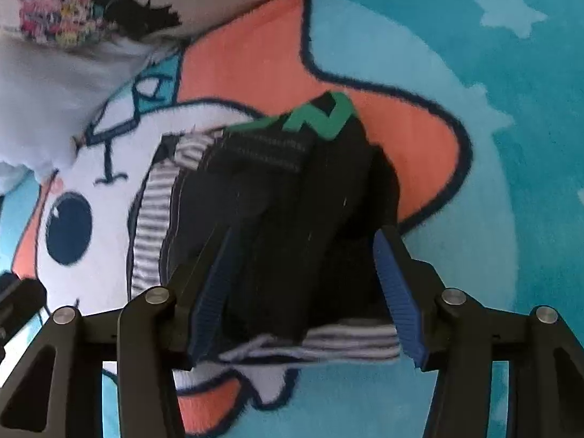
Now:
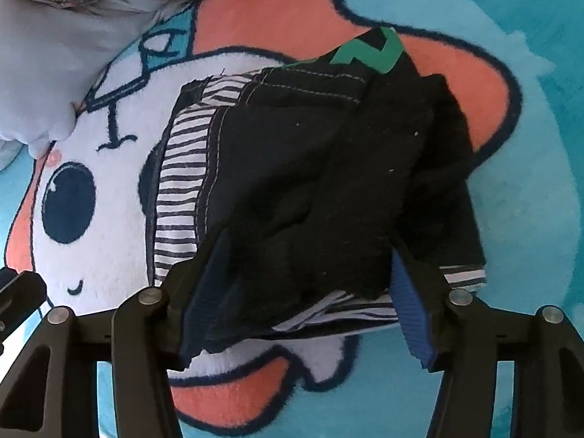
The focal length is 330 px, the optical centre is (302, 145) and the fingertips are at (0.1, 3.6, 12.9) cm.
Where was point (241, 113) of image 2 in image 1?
[202, 174]
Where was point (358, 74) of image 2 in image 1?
[302, 143]
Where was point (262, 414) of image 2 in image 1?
[219, 425]
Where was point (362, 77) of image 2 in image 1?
[304, 146]
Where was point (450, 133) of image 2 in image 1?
[381, 202]
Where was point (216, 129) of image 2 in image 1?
[177, 190]
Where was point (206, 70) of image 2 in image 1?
[185, 120]
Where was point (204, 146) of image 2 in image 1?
[168, 203]
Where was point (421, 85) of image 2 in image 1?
[359, 154]
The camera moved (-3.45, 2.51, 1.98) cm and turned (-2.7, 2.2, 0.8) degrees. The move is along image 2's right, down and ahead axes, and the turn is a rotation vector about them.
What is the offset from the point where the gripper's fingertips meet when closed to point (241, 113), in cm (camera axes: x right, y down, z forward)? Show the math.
In image 1: (202, 174)
Lens distortion: too large to triangulate
Estimated depth: about 15.0 cm
Right of the camera = (x - centre x) * depth / focal length = (241 - 302) * 15.0 / 330 = -2.8 cm
Down from the camera = (y - centre y) * depth / focal length = (113 - 145) * 15.0 / 330 = -1.5 cm
Offset = (right, down, depth) - fingertips = (-2.8, -1.5, 15.0) - (0.1, 3.6, 12.9) = (-2.9, -5.1, 2.1) cm
Between the fingers? no
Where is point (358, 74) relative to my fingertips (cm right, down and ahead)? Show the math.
In image 1: (302, 143)
Lens distortion: small
Corrected for the turn = (302, 143) rotated by (2.7, -2.2, -0.8) degrees = (289, 128)
Disparity in x = 289 - 358 = -69 px
Pixels from centre = 289 - 302 = -13 px
Depth = (focal length * move right - pixels from centre * move ahead) / disparity = (330 * (-3.45) - (-13) * 1.98) / (-69) = (-1138.5 - (-25.74)) / (-69) = -1112.76 / (-69) = 16.1 cm
Right of the camera = (x - centre x) * depth / focal length = (358 - 302) * 16.1 / 330 = 2.7 cm
Down from the camera = (y - centre y) * depth / focal length = (74 - 145) * 16.1 / 330 = -3.5 cm
Offset = (right, down, depth) - fingertips = (2.7, -3.5, 16.1) - (0.1, 3.6, 12.9) = (2.6, -7.1, 3.2) cm
Between the fingers? no
